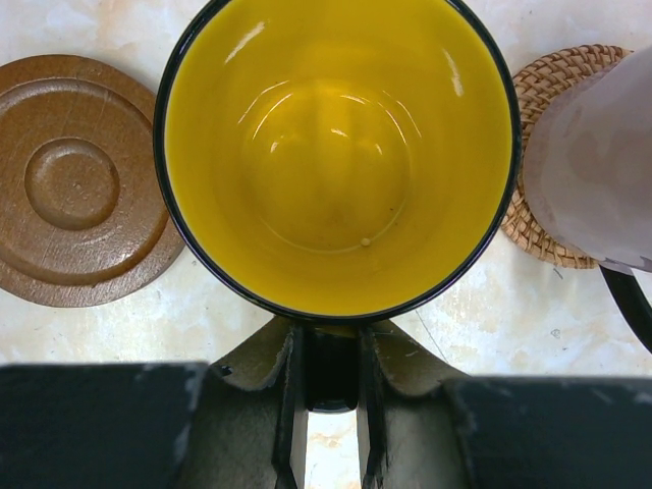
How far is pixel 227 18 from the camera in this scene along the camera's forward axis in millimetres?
93

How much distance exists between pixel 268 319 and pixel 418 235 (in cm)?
9.4

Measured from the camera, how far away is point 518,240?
192mm

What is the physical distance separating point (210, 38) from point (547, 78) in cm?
16.0

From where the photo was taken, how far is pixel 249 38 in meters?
0.103

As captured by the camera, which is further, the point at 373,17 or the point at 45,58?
the point at 45,58

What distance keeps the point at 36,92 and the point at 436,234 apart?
0.578 ft

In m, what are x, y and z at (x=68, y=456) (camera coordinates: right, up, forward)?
(-0.020, -0.016, 0.030)

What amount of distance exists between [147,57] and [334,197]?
0.109 m

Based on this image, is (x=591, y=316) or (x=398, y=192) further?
(x=591, y=316)

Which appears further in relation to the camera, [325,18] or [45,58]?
[45,58]

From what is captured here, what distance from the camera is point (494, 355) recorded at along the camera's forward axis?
20.1 cm

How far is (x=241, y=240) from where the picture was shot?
118 millimetres

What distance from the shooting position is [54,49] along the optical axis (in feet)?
0.578

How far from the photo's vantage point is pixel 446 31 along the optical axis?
0.320 ft

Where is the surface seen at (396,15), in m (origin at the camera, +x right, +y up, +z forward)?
(0.017, 0.058, 0.100)

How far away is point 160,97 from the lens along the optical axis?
0.090m

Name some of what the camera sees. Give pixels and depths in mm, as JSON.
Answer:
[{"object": "glossy yellow ceramic mug", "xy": [336, 153], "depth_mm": 158}, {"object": "round brown wooden coaster", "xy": [76, 183], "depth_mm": 176}]
